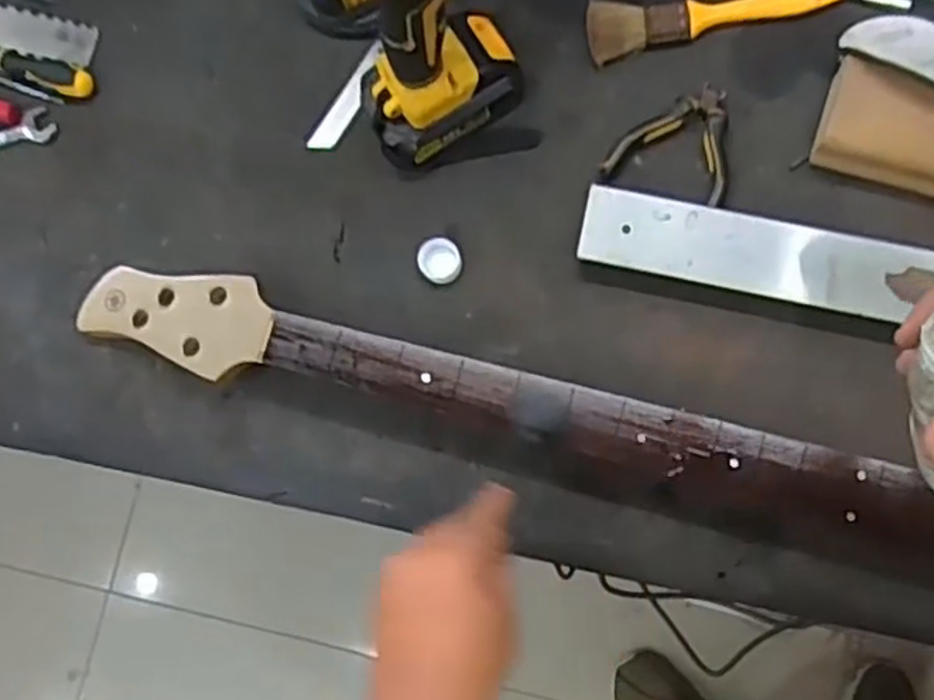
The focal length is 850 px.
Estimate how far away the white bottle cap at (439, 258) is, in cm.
63.5
